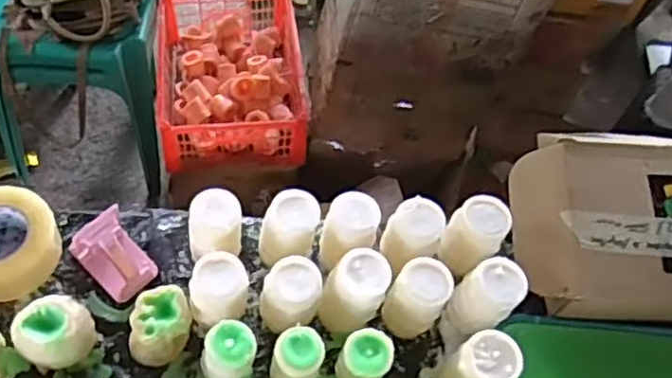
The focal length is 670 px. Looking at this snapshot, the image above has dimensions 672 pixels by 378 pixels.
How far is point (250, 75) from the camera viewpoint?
4.673 ft

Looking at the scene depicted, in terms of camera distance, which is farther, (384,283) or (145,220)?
(145,220)

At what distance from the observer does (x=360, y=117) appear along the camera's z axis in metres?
1.448

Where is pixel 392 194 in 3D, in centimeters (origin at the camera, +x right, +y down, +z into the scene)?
(11.9, 1.3, 146.9)

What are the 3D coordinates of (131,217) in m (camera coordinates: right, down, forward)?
(-0.264, 0.037, 0.835)

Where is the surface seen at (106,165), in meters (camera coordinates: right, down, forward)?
(-0.599, -0.063, 1.684)

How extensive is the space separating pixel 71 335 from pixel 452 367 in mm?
404

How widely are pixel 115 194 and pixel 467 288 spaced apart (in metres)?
1.134

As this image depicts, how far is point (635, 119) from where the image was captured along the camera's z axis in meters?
1.631

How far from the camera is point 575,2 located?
145.7 centimetres

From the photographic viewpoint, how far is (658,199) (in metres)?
0.844

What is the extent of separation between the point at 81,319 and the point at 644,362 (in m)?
0.645

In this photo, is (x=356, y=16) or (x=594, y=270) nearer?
(x=594, y=270)

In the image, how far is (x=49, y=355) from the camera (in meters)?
0.660

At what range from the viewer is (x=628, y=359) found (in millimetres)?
820

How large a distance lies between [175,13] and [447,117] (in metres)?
0.667

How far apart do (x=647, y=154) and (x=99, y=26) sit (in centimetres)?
100.3

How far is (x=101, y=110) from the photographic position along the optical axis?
178.2cm

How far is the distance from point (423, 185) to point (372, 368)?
3.094 feet

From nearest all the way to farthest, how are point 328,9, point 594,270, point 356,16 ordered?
point 594,270, point 356,16, point 328,9

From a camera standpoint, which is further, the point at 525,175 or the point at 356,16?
the point at 356,16

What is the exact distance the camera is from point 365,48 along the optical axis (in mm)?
1319

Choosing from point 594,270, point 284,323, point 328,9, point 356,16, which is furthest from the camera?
point 328,9
